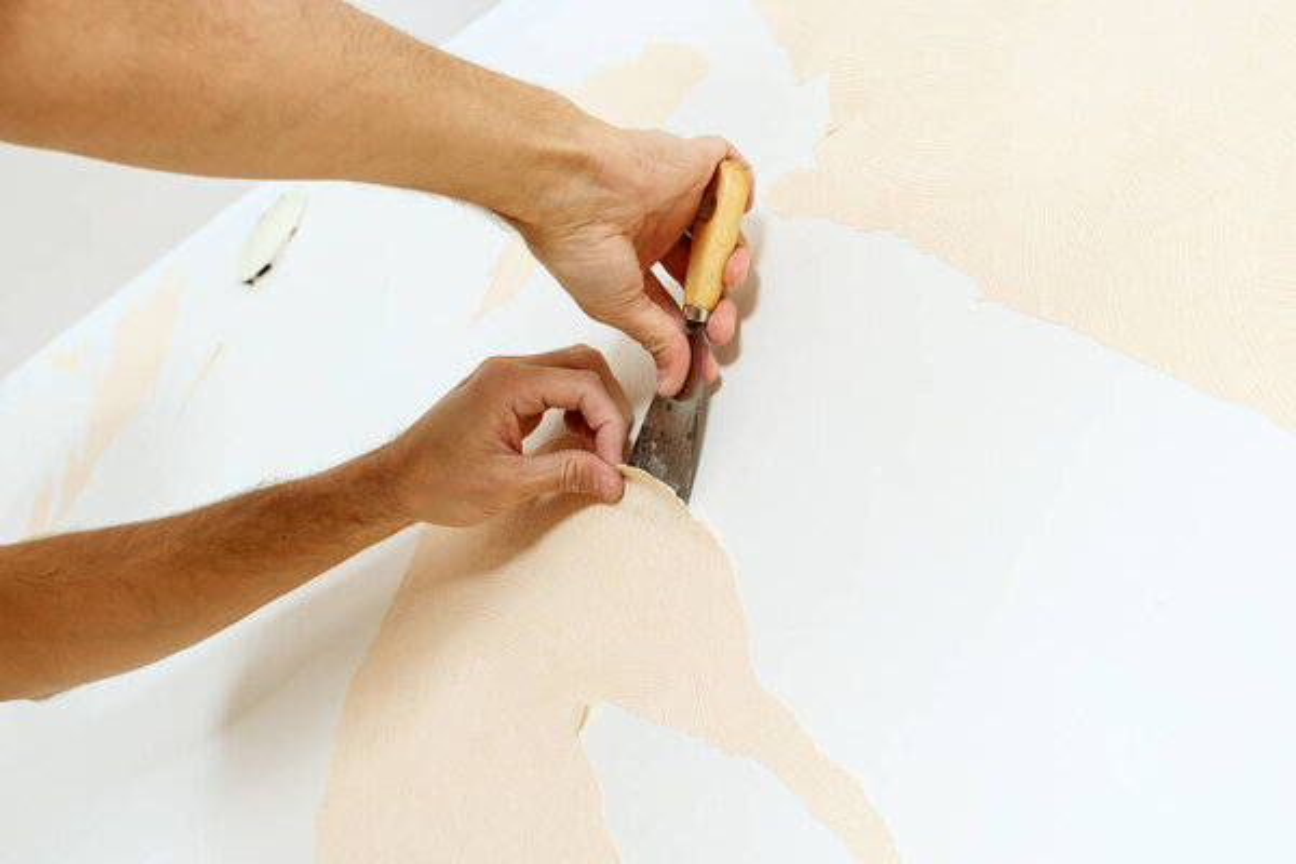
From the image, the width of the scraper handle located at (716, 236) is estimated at one inch.
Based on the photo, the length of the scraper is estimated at seven inches.
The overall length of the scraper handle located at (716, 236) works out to four inches.
